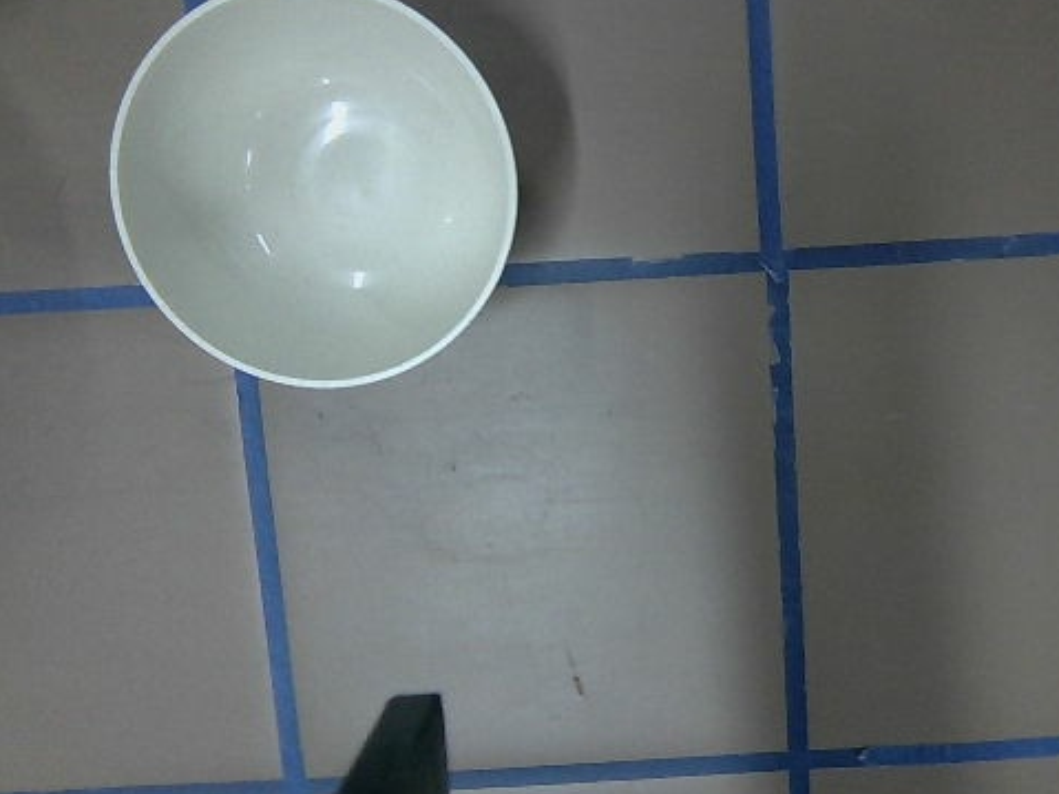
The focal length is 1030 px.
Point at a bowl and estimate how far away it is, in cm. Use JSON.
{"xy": [310, 171], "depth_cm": 44.8}
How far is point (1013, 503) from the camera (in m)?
0.474
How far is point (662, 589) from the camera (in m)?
0.479
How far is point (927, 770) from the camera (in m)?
0.493
